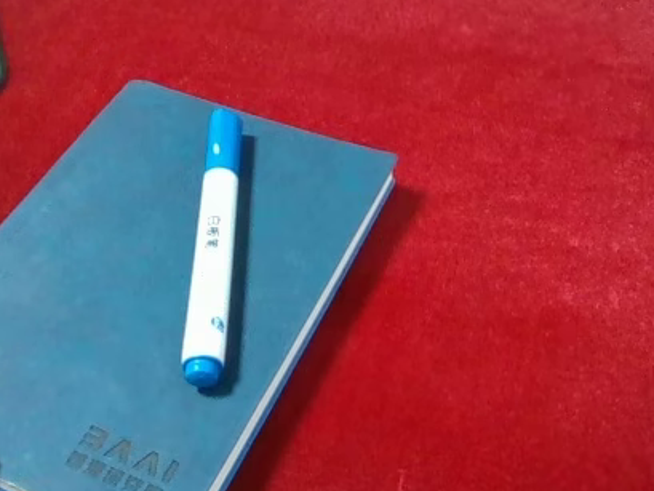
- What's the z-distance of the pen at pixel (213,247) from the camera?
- around 41.0 cm
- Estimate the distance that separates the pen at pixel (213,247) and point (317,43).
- around 18.0 cm
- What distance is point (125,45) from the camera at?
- around 54.5 cm
